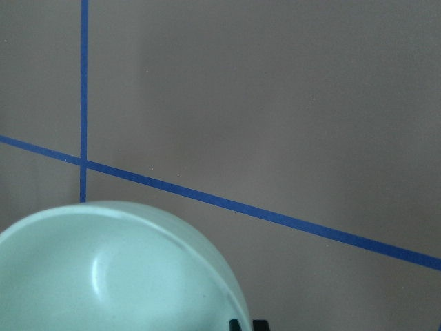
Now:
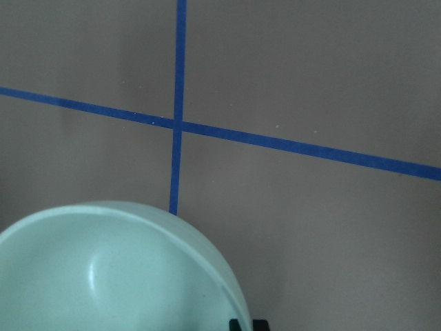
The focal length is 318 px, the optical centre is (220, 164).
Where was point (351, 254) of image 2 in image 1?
hidden
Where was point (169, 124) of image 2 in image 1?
[77, 161]
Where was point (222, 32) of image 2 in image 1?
[111, 93]
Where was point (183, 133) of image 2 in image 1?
[87, 170]
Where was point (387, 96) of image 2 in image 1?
[222, 152]
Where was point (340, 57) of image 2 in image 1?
[190, 120]
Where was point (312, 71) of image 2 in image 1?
[172, 128]
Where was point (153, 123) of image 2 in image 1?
[65, 160]
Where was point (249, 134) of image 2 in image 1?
[133, 173]
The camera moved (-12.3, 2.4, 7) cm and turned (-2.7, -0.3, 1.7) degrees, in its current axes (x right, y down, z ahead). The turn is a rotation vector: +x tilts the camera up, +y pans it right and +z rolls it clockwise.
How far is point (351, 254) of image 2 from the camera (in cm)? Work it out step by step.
In image 1: hidden, so can't triangulate
Depth by eye ≈ 27.7 cm
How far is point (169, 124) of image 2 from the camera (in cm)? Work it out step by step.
In image 1: (77, 161)
Lens distortion: small
With the camera's turn undone = (77, 161) rotated by (2.7, 0.3, -1.7) degrees = (79, 150)
Disparity in x = 79 - 169 = -90 px
Pixels from centre = 79 - 220 = -141 px
Depth = (focal length × move right - pixels from centre × move ahead) / disparity = (318 × (-12.3) - (-141) × 7) / (-90) = (-3911.4 - (-987)) / (-90) = -2924.4 / (-90) = 32.5 cm
